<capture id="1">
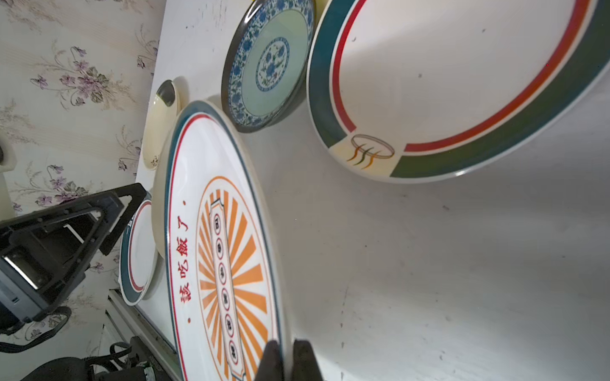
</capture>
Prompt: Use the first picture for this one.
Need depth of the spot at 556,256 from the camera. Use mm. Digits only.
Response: 136

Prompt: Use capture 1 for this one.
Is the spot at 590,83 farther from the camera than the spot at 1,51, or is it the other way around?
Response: spot at 1,51

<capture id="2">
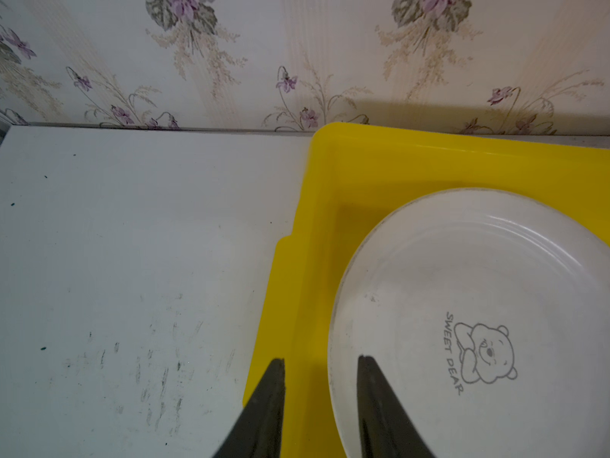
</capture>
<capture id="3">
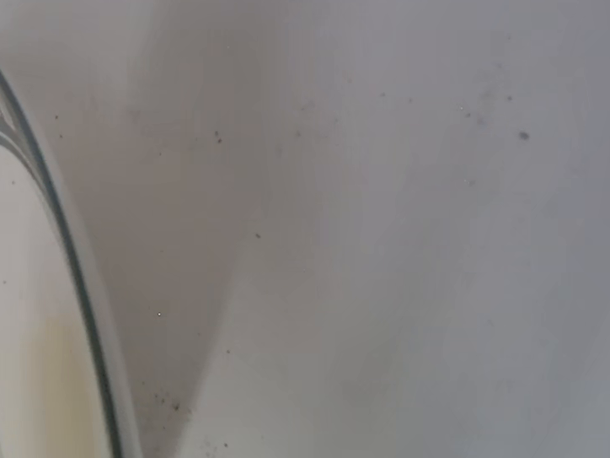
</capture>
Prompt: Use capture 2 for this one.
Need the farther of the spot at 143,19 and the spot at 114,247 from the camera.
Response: spot at 114,247

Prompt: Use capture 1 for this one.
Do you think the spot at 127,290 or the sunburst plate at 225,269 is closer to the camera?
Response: sunburst plate at 225,269

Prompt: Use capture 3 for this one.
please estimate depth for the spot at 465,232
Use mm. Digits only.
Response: 141

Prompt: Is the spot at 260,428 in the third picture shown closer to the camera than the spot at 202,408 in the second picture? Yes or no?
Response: Yes.

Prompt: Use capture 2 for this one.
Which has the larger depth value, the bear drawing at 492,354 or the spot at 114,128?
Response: spot at 114,128

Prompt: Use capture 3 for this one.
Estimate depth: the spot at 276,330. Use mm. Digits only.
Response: 153

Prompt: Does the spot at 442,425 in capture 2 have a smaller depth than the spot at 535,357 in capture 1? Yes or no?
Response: No.

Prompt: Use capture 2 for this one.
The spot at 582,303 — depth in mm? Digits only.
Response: 155

